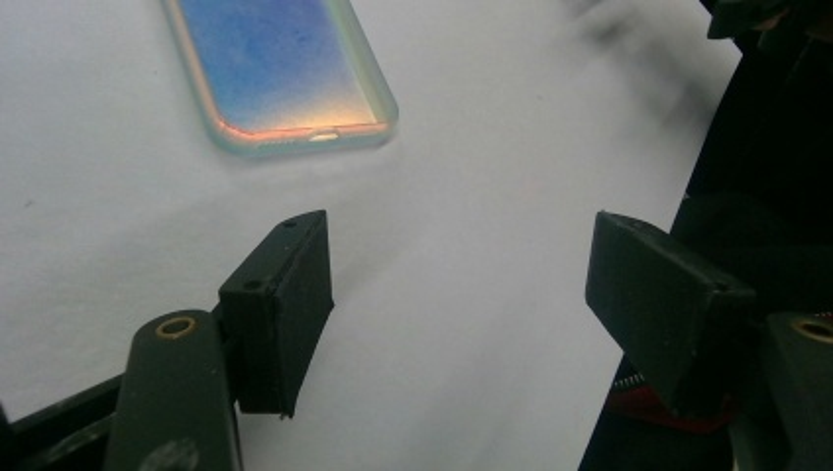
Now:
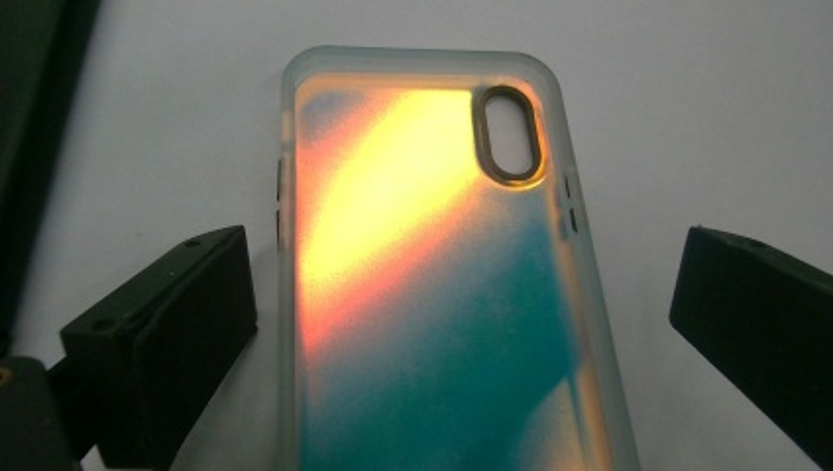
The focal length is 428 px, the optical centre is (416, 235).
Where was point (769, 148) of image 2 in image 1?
[474, 87]
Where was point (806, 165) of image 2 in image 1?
[495, 102]
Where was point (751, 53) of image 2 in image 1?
[475, 35]
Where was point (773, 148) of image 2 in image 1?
[477, 88]
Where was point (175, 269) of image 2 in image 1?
on the gripper
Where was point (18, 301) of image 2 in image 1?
out of view
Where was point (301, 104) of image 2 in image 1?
out of view
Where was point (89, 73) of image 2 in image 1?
out of view
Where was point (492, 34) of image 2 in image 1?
out of view
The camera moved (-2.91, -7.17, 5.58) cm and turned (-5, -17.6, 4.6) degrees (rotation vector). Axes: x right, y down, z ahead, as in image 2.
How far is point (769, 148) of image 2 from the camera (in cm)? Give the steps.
In image 1: (474, 87)
Lens distortion: small
With the camera's turn undone = (474, 87) rotated by (5, 17.6, -4.6) degrees = (608, 17)
Parallax in x = 608 - 769 = -161 px
Pixels from centre = 608 - 416 = 192 px
Depth = (focal length × move right - pixels from centre × move ahead) / parallax = (428 × (-2.91) - 192 × 5.58) / (-161) = (-1245.48 - 1071.36) / (-161) = -2316.84 / (-161) = 14.4 cm
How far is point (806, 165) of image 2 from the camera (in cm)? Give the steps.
In image 1: (495, 102)
Lens distortion: small
With the camera's turn undone = (495, 102) rotated by (5, 17.6, -4.6) degrees = (635, 29)
Parallax in x = 635 - 806 = -171 px
Pixels from centre = 635 - 416 = 219 px
Depth = (focal length × move right - pixels from centre × move ahead) / parallax = (428 × (-2.91) - 219 × 5.58) / (-171) = (-1245.48 - 1222.02) / (-171) = -2467.5 / (-171) = 14.4 cm
